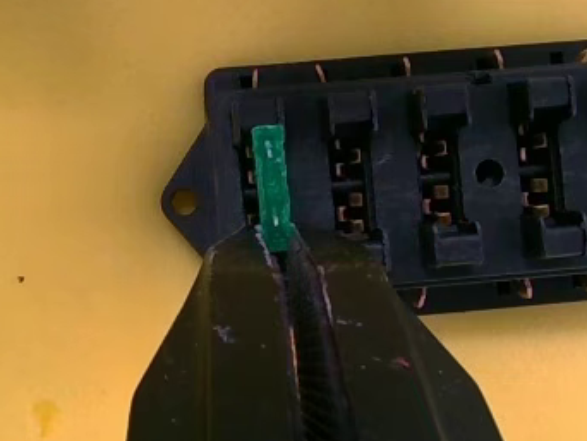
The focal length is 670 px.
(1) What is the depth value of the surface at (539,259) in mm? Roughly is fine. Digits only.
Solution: 121
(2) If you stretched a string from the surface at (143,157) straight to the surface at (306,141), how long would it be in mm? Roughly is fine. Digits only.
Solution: 34
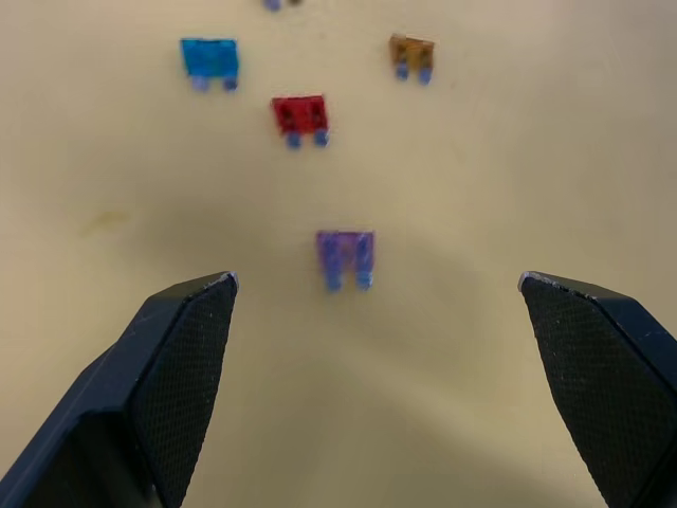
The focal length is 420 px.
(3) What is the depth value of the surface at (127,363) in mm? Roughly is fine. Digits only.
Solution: 61
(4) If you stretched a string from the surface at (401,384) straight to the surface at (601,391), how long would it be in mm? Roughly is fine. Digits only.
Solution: 56
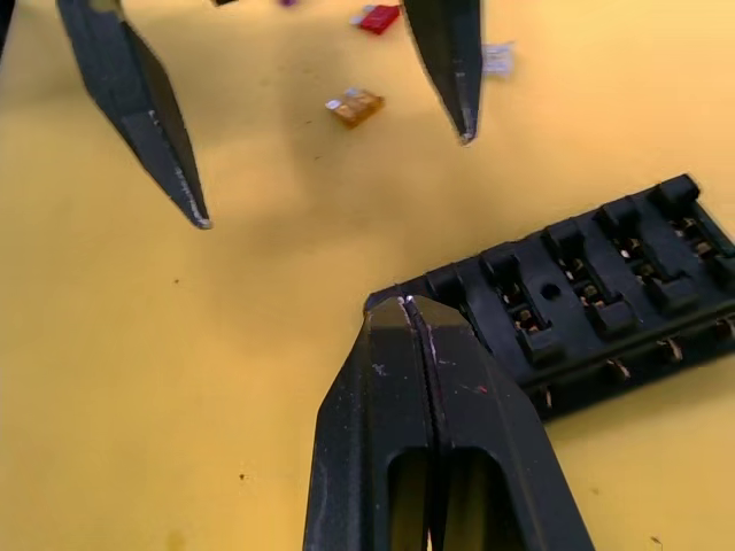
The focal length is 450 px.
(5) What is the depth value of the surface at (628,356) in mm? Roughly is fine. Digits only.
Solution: 109
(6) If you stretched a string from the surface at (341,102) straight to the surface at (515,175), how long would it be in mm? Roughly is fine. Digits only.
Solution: 76
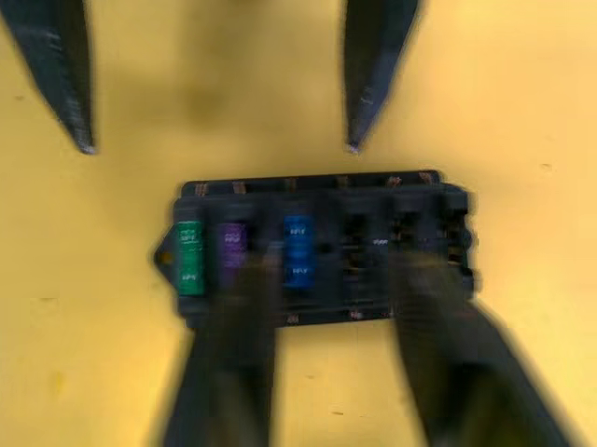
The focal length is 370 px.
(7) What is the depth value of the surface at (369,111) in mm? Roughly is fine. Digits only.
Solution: 91
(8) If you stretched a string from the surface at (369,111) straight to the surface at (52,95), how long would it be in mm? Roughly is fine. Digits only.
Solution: 73
